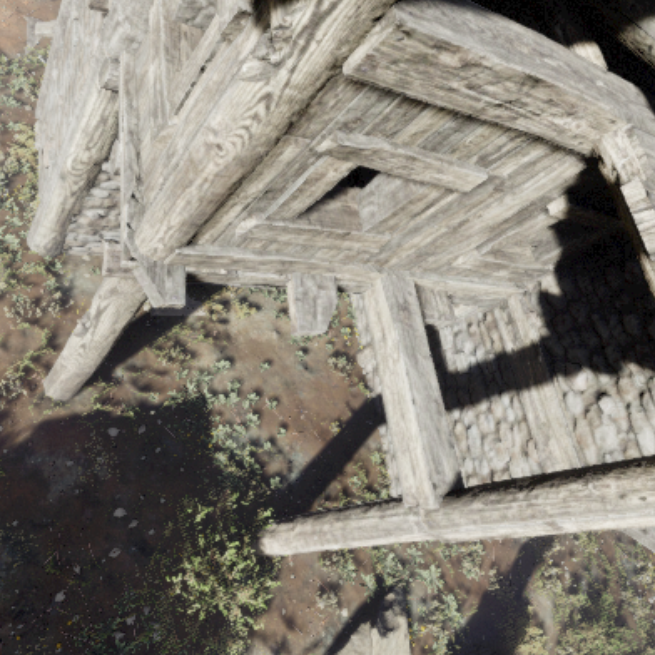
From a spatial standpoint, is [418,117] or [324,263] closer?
[418,117]

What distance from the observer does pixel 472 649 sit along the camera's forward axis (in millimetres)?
8485

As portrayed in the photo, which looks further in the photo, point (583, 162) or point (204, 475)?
point (204, 475)

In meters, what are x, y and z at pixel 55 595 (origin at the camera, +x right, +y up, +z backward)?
(-3.24, -3.15, -6.87)

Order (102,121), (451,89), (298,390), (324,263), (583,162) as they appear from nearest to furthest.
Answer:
(451,89) → (583,162) → (324,263) → (102,121) → (298,390)

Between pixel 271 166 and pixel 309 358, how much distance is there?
19.7 feet

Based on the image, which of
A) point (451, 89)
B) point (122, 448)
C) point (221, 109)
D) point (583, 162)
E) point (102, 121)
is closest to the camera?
point (451, 89)

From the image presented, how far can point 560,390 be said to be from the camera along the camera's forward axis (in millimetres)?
6445

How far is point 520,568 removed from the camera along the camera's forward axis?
952cm

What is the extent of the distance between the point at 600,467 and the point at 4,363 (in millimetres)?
7381

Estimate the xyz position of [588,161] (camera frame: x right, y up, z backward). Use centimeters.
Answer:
(204, 131, -402)

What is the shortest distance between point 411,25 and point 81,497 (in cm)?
703

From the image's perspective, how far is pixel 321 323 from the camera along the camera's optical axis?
5173 millimetres

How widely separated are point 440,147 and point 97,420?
6.14 m

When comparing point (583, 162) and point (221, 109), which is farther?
point (583, 162)

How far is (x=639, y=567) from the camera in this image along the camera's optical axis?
10.7 m

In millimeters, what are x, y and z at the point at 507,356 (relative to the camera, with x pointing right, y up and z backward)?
(2341, -347, -7032)

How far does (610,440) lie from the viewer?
19.6ft

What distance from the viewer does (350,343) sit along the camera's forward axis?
951 centimetres

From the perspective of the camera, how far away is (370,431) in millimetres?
9214

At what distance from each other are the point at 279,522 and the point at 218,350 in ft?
9.28

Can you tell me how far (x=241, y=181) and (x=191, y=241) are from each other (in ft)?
3.47

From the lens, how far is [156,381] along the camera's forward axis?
26.9 ft
